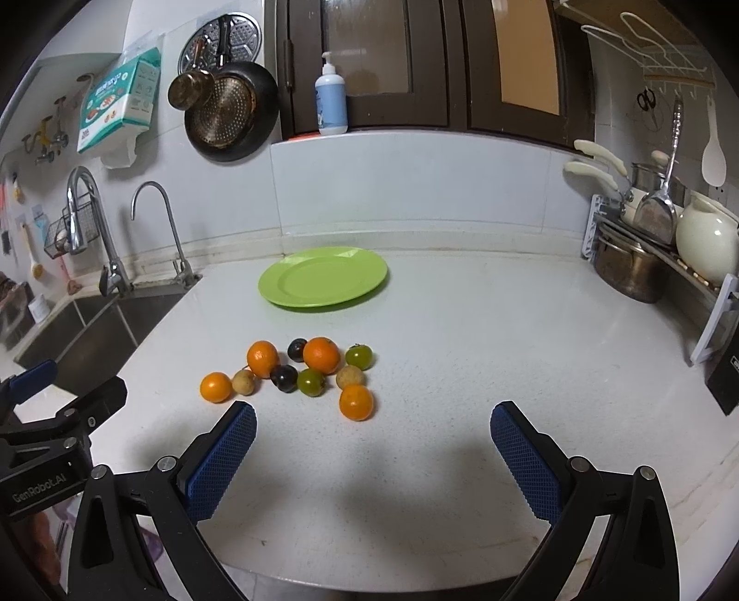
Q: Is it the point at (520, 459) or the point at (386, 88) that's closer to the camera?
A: the point at (520, 459)
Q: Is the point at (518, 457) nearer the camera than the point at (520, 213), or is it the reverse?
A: the point at (518, 457)
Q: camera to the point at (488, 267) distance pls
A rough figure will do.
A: ~50 centimetres
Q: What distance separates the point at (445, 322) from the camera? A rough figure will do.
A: ~37 centimetres
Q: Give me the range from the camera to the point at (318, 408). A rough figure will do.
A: ~26 centimetres
